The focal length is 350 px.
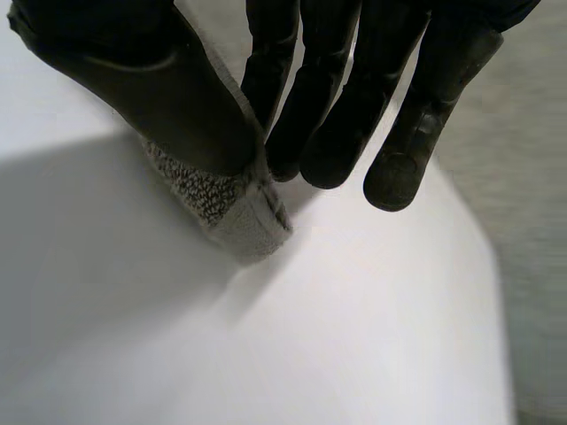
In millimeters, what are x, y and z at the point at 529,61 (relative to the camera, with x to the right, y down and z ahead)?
(364, -217, 505)

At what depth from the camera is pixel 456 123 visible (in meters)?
0.568

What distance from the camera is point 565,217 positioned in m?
0.542

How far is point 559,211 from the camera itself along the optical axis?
54.3 cm

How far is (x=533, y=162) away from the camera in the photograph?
0.539m

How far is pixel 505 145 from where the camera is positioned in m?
0.549

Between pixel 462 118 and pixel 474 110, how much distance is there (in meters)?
0.020

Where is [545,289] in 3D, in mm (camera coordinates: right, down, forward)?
(447, 134, 584)

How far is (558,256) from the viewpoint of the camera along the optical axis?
1.841ft

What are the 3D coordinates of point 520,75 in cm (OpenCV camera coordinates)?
(35.7, -20.0, 51.4)

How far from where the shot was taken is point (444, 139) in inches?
22.98

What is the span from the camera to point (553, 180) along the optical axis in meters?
0.535

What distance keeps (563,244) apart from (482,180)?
16.0 cm

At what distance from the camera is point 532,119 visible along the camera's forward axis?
52.4 centimetres
